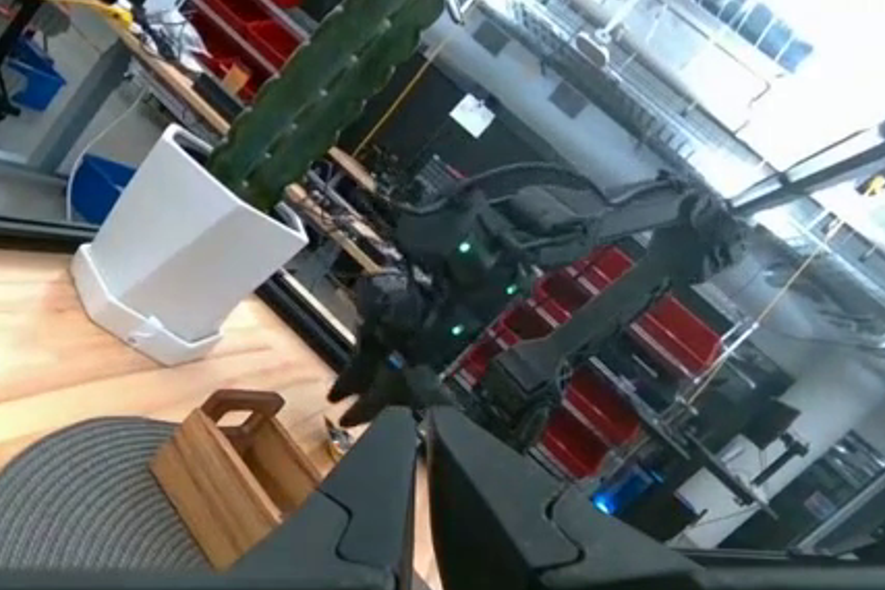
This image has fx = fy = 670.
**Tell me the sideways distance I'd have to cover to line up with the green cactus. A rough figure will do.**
left: 29 mm

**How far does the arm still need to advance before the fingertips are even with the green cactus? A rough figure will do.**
approx. 403 mm

